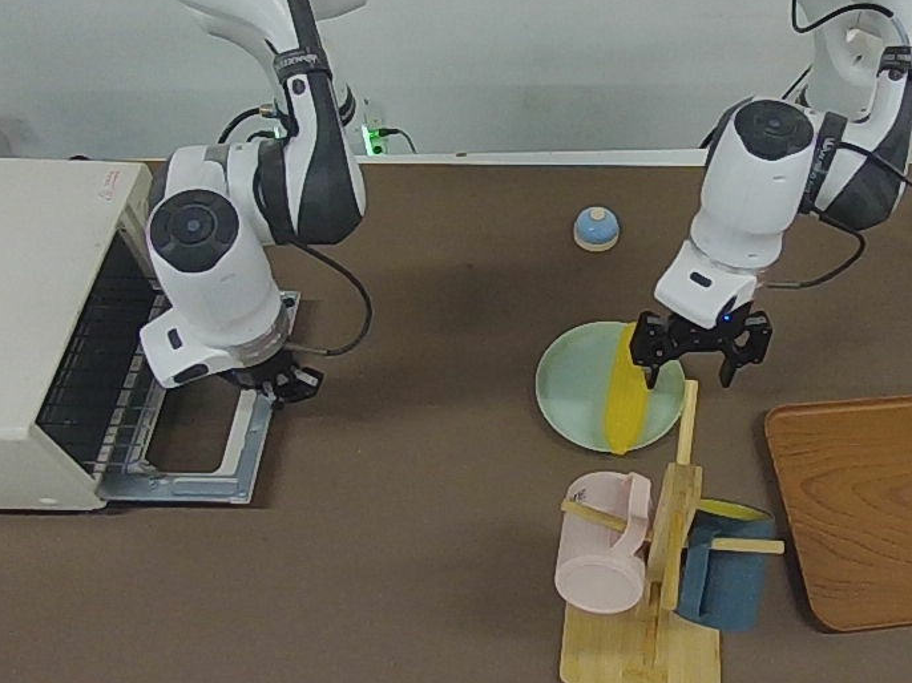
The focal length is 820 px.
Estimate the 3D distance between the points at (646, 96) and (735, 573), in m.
1.45
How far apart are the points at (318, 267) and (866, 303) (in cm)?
74.5
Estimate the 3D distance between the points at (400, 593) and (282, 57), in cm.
54.8
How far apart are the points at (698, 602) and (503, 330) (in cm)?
49.3
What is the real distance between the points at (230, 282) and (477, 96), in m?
1.34
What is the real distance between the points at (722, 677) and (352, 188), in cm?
59.5
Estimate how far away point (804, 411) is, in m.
0.99
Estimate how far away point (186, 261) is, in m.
0.65
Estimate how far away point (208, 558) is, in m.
0.88
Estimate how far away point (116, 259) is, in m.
0.87
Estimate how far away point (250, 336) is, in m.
0.74
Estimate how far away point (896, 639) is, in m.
0.85
